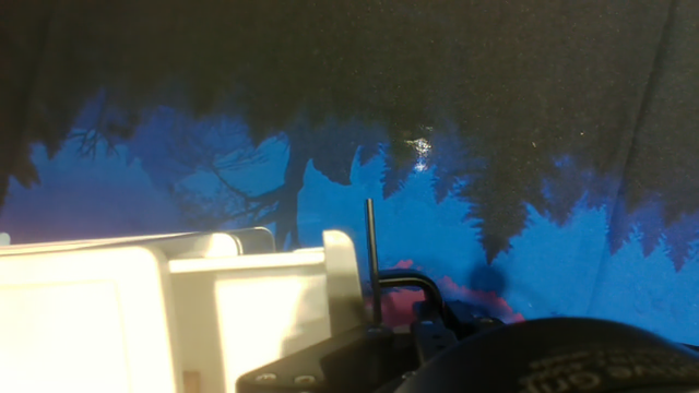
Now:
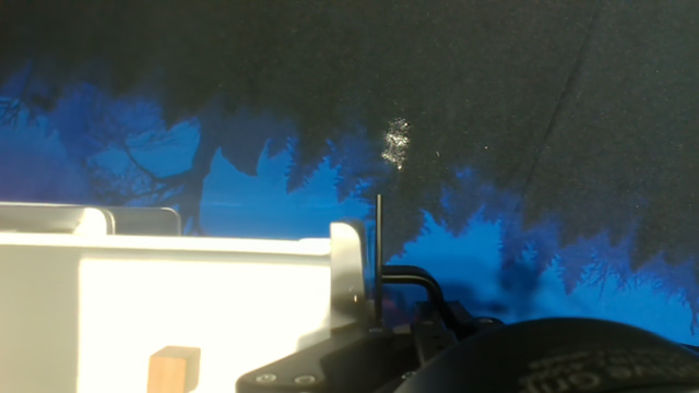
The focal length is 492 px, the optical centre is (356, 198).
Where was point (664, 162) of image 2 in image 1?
out of view
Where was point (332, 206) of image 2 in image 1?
[432, 208]
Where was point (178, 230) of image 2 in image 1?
[274, 248]
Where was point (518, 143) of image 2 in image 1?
[613, 126]
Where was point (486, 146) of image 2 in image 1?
[582, 132]
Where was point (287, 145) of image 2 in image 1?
[379, 151]
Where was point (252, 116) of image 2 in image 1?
[341, 124]
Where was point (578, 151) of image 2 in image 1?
[673, 128]
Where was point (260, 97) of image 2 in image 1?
[346, 105]
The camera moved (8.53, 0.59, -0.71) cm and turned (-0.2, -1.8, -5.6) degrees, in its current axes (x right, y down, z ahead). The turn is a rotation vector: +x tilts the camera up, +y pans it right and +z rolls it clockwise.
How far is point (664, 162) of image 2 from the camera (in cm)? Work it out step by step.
In image 1: out of view, so can't triangulate
Estimated depth ≈ 36.0 cm
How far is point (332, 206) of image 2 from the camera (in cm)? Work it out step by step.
In image 1: (432, 208)
Lens distortion: small
Corrected for the turn = (432, 208) rotated by (0.2, 1.8, 5.6) degrees = (447, 214)
Parallax in x = 447 - 332 = 115 px
Pixels from centre = 447 - 356 = 91 px
Depth = (focal length * move right - pixels from centre * move ahead) / parallax = (492 * 8.53 - 91 * (-0.71)) / 115 = (4196.76 - (-64.61)) / 115 = 4261.37 / 115 = 37.1 cm
